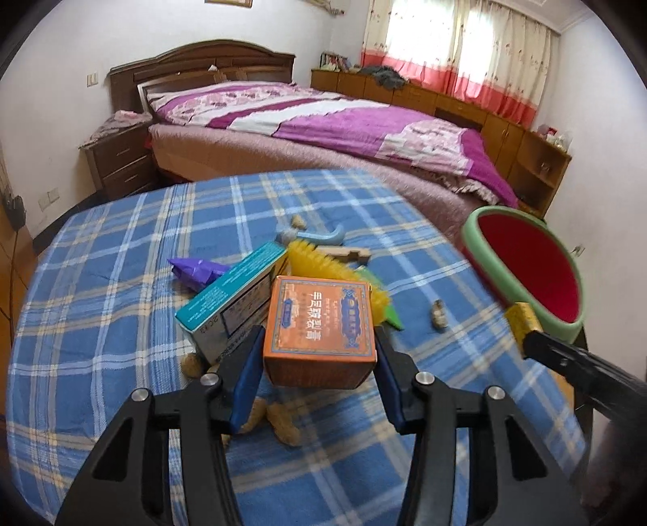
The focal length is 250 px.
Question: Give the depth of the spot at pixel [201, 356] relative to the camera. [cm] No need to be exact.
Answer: 14

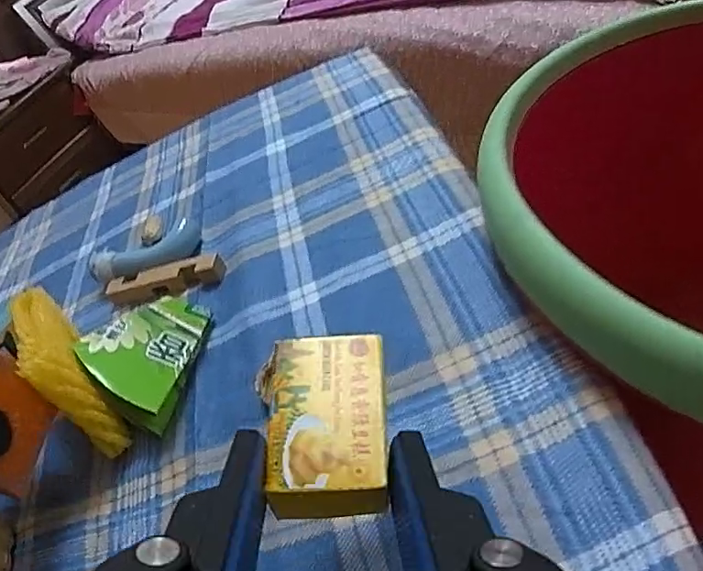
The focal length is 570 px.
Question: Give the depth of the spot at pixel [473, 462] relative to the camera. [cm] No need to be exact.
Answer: 16

